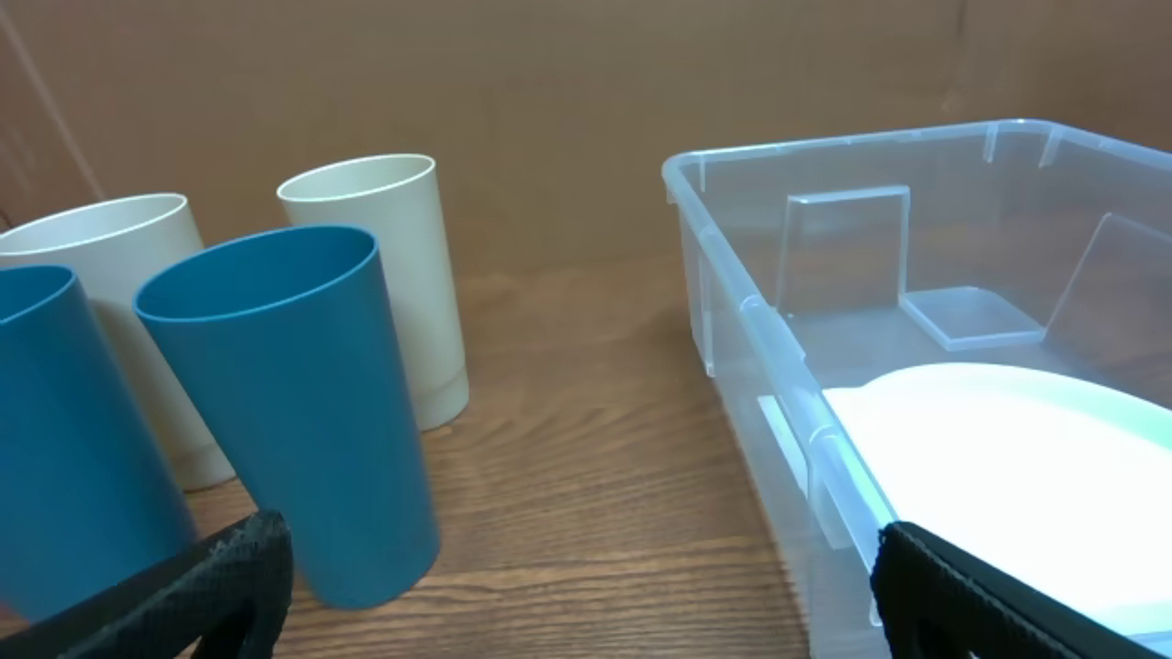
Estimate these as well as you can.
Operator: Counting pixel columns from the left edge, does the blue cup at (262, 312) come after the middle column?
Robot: no
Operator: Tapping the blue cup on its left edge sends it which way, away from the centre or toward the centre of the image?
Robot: toward the centre
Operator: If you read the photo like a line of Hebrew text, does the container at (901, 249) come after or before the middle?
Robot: before
